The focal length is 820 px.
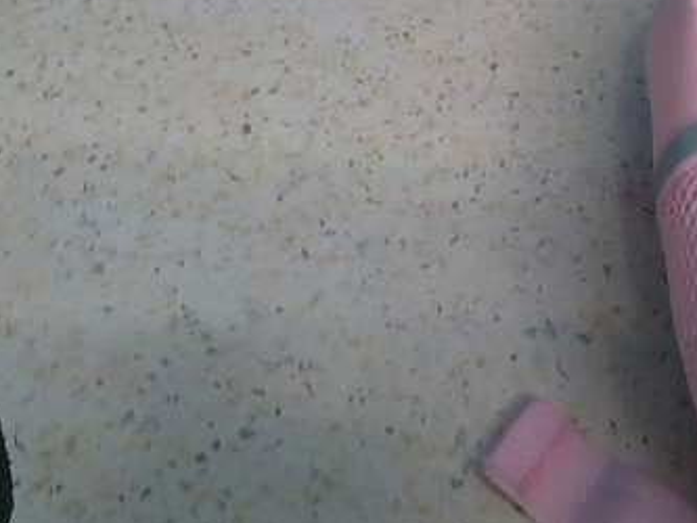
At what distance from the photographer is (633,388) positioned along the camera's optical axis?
21.7 cm

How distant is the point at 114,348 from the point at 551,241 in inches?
5.11

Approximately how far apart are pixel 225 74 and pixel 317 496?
16.0 cm

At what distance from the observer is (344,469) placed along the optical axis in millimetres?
205

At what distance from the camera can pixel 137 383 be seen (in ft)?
0.720

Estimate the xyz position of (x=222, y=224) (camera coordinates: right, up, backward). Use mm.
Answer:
(-38, 12, -252)

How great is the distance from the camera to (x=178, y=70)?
29.6 cm

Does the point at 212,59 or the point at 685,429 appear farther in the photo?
the point at 212,59

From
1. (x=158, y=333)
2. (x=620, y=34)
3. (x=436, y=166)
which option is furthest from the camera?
(x=620, y=34)

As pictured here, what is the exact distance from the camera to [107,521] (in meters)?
0.198

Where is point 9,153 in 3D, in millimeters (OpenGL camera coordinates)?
(-112, 36, -271)

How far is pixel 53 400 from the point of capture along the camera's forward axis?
21.7 centimetres

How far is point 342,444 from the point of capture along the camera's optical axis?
0.685 ft

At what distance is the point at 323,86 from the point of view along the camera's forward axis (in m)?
0.290

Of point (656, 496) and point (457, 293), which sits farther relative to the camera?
point (457, 293)

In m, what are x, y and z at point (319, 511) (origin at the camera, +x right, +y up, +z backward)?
(-0.007, -0.058, -0.199)

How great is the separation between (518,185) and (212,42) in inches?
5.12

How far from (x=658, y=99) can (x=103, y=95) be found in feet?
0.613

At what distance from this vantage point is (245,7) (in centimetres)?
32.0

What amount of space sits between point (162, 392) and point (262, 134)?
0.097 metres

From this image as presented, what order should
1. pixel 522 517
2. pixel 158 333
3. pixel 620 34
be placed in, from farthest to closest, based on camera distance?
pixel 620 34, pixel 158 333, pixel 522 517

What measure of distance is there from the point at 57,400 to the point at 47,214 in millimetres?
66

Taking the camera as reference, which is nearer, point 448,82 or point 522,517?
point 522,517
